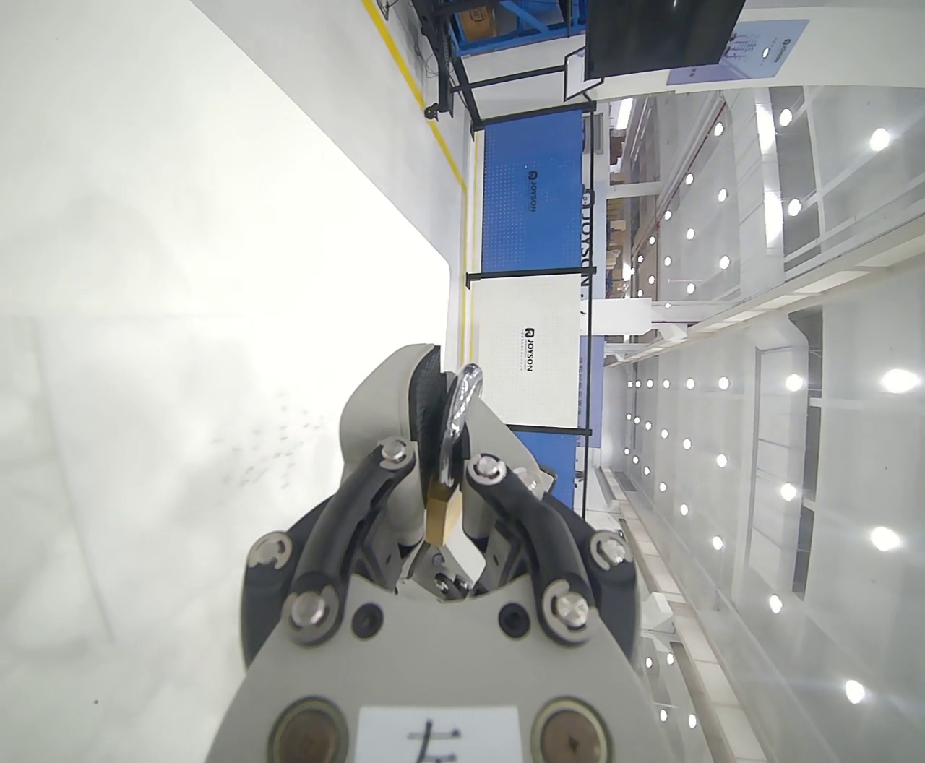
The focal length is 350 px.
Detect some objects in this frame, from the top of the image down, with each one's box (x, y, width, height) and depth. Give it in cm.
- black monitor: [585, 0, 160, 79], 186.1 cm
- blue metal rack: [451, 0, 136, 56], 229.5 cm
- cardboard box: [457, 7, 40, 35], 228.9 cm
- blue partition panel: [481, 111, 102, 161], 310.0 cm
- white partition panel: [472, 275, 109, 153], 315.2 cm
- white partition panel: [577, 298, 76, 38], 553.0 cm
- blue partition panel: [515, 431, 61, 77], 298.6 cm

